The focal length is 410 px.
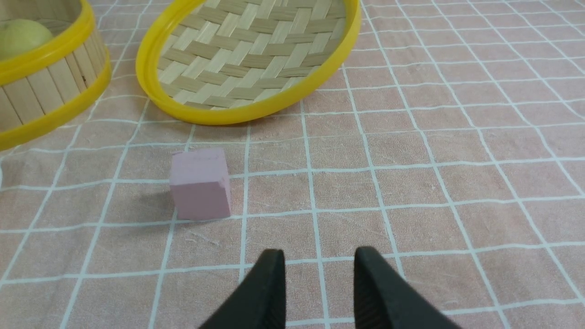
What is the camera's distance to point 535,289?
236 mm

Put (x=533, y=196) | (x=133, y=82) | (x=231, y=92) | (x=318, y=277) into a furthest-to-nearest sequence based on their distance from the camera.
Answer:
(x=133, y=82), (x=231, y=92), (x=533, y=196), (x=318, y=277)

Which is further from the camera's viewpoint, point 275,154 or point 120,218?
point 275,154

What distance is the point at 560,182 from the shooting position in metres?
0.30

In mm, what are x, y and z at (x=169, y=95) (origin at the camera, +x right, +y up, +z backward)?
(-123, 72, -389)

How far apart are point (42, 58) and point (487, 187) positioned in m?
0.36

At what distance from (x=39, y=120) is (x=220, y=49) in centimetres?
18.0

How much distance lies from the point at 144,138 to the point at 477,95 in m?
0.30

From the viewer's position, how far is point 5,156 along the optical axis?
0.33m

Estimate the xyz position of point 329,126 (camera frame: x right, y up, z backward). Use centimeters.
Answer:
(2.4, 3.9, -35.5)

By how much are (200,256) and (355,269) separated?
169 millimetres

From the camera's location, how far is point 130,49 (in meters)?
0.47

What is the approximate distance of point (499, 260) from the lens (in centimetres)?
25.1

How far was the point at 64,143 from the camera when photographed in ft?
1.13

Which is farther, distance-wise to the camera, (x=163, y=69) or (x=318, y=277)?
(x=163, y=69)

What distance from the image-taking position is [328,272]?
248 millimetres

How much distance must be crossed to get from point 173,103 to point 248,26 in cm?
13.0

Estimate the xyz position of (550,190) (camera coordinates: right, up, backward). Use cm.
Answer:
(17.6, -1.3, -29.4)

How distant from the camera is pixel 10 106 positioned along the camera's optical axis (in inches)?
12.96

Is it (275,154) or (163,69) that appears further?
(163,69)

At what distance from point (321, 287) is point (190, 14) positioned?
35.4cm

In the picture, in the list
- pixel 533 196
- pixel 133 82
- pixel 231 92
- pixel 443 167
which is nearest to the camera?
pixel 533 196

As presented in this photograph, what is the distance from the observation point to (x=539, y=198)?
0.945 feet
